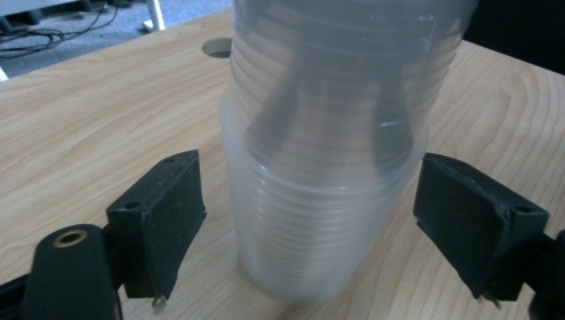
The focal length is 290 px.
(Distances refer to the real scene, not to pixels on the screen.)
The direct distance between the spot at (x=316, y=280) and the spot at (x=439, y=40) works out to 11 cm.
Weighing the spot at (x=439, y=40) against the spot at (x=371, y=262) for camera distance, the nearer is the spot at (x=439, y=40).
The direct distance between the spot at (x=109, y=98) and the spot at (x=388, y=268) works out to 26 cm.
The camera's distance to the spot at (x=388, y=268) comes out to 17 cm.
